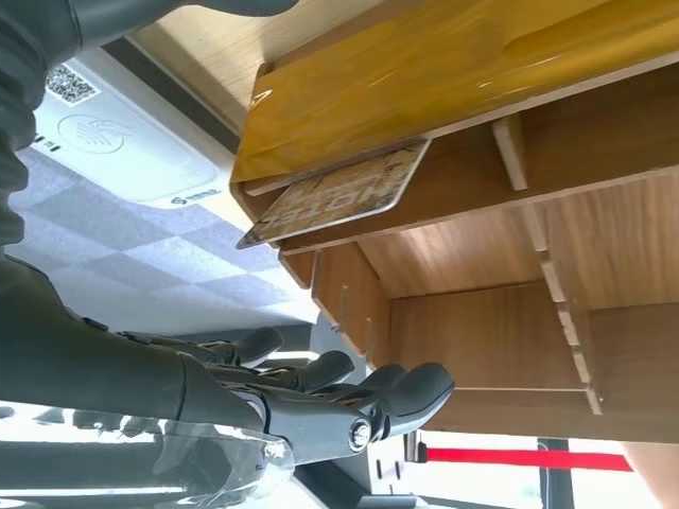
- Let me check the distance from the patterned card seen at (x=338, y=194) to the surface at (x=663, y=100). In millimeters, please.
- I get 96 mm.
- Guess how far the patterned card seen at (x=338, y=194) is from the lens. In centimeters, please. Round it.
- About 13 cm.
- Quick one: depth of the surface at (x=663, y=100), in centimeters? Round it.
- Depth: 13 cm.
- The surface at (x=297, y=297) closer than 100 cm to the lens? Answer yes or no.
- no
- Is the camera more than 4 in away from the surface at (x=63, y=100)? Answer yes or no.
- yes
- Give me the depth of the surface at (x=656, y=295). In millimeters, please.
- Maybe 213 mm.
